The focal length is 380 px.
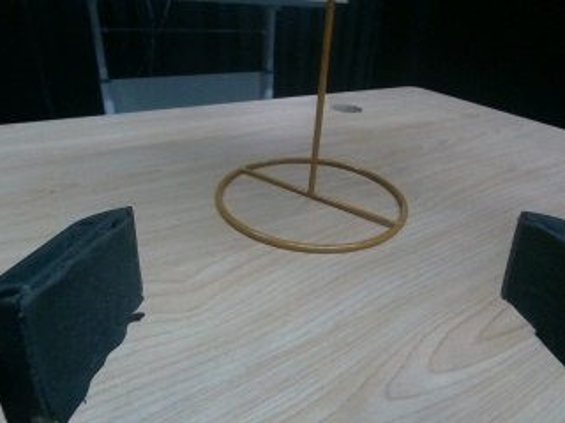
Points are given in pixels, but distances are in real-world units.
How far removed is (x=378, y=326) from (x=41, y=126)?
0.452 metres

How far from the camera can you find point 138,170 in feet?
1.188

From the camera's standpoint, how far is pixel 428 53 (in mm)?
1524

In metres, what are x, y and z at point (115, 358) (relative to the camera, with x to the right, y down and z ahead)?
(-0.078, 0.069, 0.180)

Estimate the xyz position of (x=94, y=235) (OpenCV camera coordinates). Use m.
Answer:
(-0.035, 0.005, 0.072)

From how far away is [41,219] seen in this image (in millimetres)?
280

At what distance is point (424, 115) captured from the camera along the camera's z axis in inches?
23.19

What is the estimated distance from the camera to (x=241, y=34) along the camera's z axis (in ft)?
6.642

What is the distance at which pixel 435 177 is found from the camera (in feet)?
1.266

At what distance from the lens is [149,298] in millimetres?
216

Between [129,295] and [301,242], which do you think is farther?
[301,242]

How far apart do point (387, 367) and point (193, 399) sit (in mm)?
91

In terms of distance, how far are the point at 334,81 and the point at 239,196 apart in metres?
2.454

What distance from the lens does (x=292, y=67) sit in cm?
246.2

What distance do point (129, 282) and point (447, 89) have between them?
5.409 feet

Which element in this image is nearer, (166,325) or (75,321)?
(75,321)

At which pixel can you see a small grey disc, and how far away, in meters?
(346, 110), 0.584 meters

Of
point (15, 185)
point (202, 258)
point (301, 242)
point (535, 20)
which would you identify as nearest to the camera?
point (202, 258)
